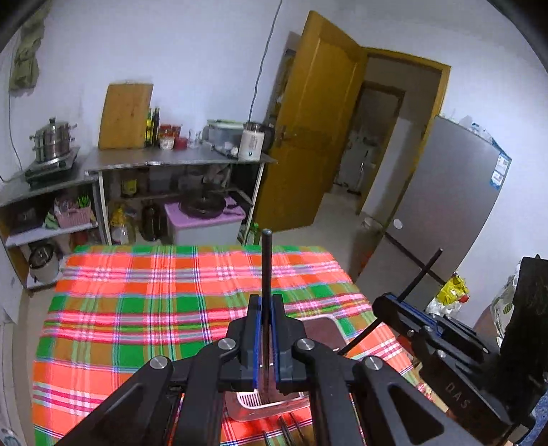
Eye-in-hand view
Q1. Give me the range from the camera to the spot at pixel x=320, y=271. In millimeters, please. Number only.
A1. 595

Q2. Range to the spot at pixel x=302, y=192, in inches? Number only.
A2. 79.5

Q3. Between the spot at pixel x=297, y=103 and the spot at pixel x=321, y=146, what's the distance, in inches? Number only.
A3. 20.0

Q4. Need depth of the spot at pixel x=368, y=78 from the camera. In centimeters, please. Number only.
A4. 260.3

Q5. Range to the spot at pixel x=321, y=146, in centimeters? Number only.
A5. 184.0

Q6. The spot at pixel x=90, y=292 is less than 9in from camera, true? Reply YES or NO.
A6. NO

